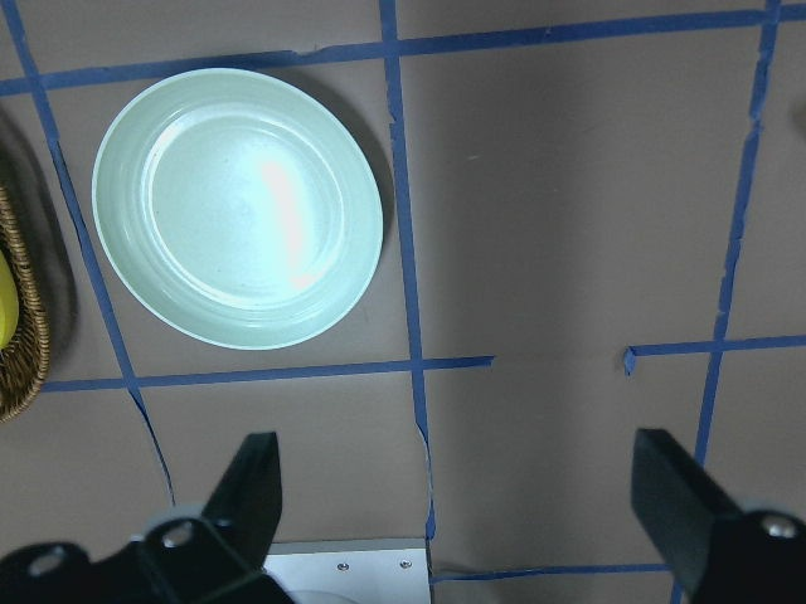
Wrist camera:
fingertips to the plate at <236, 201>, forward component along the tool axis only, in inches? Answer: Approximately 10.5 in
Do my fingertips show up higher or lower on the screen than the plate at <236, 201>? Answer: Lower
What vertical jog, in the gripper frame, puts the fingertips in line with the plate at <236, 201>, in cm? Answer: Up by 5.4 cm
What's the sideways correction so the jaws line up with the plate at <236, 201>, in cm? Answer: Left by 14.1 cm
